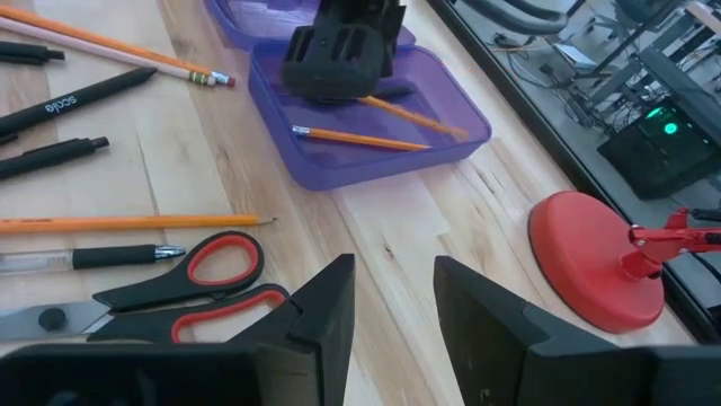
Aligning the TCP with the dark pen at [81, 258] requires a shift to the left.
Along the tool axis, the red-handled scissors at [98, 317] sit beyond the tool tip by 0.057 m.
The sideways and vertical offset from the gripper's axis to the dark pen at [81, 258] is 0.162 m to the left and 0.039 m down.
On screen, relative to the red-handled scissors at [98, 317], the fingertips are higher.
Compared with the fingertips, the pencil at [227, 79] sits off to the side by 0.127 m to the left.
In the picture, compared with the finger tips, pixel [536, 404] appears lower.
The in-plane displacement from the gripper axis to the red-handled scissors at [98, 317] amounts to 0.146 m to the left and 0.062 m down.
